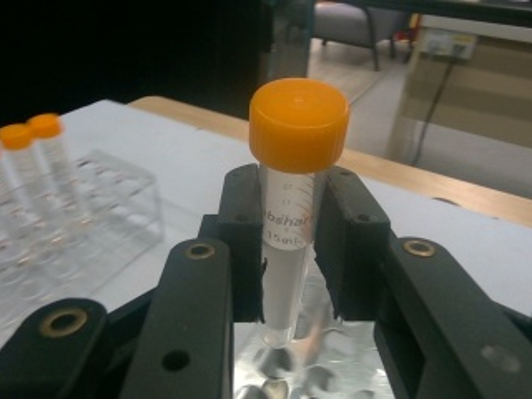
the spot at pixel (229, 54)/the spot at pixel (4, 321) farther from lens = spot at pixel (229, 54)
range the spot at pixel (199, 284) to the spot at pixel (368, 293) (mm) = 40
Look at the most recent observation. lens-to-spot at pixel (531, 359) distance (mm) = 48
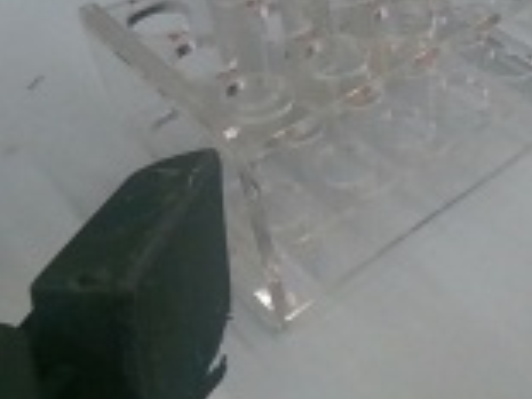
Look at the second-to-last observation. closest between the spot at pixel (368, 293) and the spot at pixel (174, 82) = spot at pixel (368, 293)
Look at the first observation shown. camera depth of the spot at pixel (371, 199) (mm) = 86
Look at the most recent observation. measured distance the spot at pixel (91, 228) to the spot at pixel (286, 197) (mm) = 125
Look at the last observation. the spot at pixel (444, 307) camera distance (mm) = 217
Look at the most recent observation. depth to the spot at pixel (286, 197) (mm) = 207
